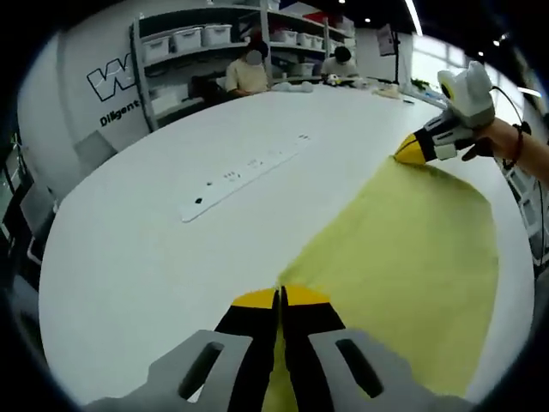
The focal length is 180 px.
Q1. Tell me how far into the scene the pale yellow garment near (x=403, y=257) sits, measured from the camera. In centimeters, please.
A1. 12.4 centimetres

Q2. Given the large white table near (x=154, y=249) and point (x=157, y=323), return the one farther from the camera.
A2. The large white table near (x=154, y=249)

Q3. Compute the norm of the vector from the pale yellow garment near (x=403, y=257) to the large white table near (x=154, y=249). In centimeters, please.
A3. 24.8 centimetres

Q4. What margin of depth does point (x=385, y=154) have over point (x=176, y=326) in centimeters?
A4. 16.8 centimetres

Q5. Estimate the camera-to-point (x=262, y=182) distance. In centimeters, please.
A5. 23.5 centimetres

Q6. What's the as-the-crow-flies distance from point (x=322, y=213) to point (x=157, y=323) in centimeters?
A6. 19.6 centimetres

